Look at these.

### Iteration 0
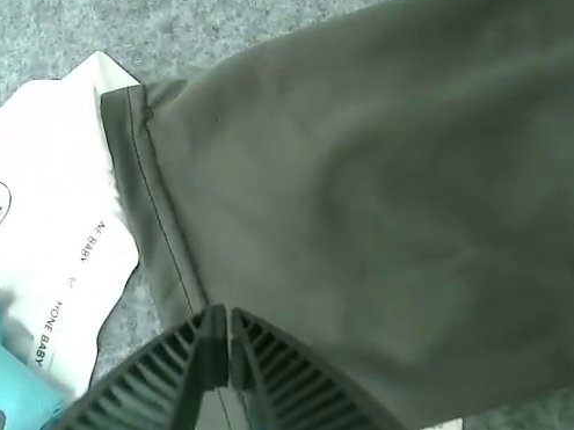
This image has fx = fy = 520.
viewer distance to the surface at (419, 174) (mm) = 209

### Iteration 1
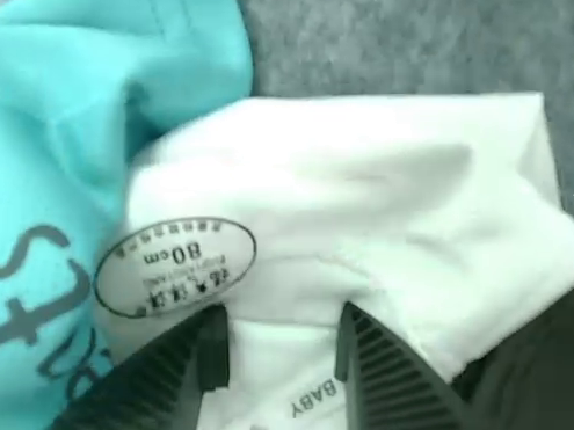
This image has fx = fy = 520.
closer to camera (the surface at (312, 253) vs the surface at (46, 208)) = surface at (46, 208)
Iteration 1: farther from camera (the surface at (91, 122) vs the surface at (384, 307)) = surface at (384, 307)

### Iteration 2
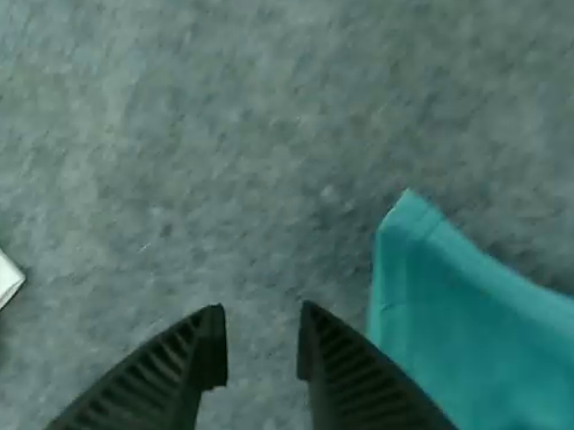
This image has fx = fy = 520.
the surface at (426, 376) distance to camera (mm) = 232
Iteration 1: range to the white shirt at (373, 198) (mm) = 109
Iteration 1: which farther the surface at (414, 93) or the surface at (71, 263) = surface at (414, 93)
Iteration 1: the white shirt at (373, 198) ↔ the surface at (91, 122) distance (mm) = 57
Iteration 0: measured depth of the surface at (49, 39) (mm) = 232
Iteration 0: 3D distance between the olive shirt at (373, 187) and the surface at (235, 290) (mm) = 69
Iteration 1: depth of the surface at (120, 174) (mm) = 99
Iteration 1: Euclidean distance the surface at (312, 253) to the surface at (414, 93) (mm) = 42
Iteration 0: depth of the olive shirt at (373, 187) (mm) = 210
